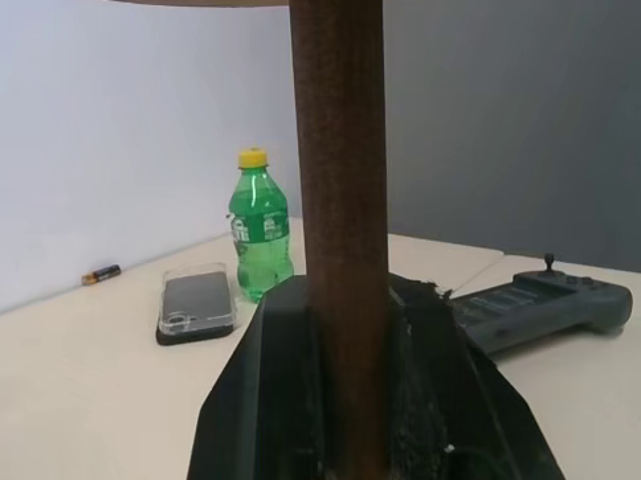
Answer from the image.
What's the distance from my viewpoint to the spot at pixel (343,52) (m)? 0.071 metres
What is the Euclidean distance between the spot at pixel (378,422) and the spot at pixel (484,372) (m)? 0.019 metres
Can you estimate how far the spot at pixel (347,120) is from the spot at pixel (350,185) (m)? 0.009 metres
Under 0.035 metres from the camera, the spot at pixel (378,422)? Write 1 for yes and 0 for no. 0
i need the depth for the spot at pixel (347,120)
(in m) 0.071 metres
